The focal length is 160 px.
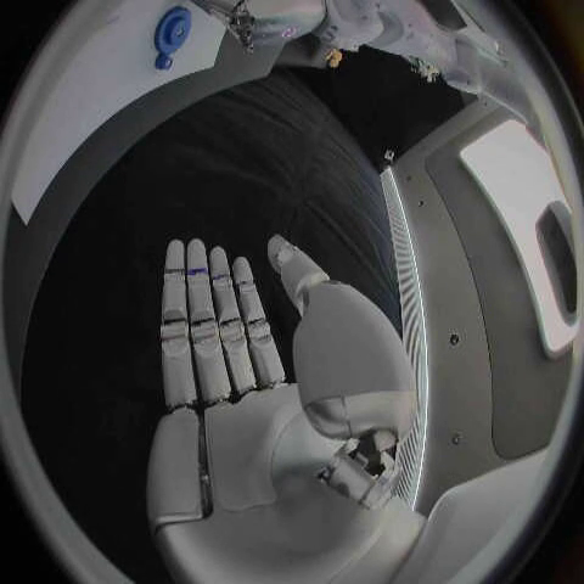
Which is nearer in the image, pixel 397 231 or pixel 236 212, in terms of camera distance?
pixel 236 212

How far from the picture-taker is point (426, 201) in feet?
5.383

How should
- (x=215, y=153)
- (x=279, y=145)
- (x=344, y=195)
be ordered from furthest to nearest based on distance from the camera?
1. (x=344, y=195)
2. (x=279, y=145)
3. (x=215, y=153)

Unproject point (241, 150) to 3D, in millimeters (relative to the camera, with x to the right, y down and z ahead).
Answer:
(-266, -662, 800)

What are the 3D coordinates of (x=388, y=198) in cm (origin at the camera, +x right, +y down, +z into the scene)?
(178.6, -129.6, 236.6)

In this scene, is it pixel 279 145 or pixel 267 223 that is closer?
pixel 267 223

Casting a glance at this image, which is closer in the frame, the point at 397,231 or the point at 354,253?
the point at 354,253

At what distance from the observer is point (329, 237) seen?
1090 mm

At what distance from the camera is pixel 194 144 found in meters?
0.626

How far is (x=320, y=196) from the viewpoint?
45.57 inches

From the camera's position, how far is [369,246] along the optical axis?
1.461m

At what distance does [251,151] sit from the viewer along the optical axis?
33.13 inches

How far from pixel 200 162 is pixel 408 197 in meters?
2.749

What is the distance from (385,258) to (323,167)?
1.051 metres

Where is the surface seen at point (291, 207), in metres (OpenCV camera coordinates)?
(0.028, -0.405, 0.937)

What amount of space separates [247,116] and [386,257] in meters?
1.778

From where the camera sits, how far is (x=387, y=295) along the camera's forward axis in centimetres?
143.5

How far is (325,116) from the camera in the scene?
1808mm

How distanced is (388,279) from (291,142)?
1.436 metres

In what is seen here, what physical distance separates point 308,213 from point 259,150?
46.3 cm

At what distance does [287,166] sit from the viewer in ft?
3.321

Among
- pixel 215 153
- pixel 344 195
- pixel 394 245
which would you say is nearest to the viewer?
pixel 215 153

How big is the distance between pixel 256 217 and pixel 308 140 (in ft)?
3.471
